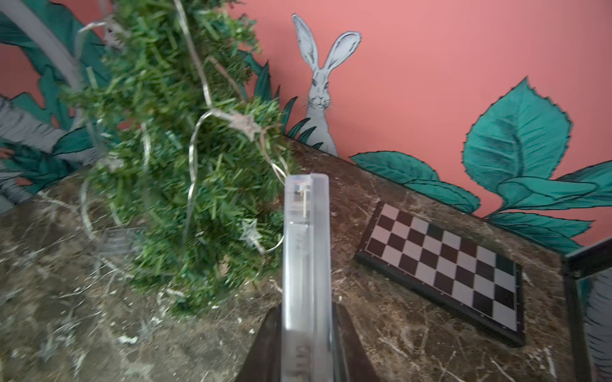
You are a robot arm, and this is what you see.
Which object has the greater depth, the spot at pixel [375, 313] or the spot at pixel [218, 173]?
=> The spot at pixel [375, 313]
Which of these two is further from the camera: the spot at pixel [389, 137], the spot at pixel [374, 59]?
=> The spot at pixel [389, 137]
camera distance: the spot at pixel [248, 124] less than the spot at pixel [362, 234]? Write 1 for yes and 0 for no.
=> 1
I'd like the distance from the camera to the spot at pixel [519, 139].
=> 15.9 in
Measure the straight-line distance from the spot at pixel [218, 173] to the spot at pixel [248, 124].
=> 1.7 in
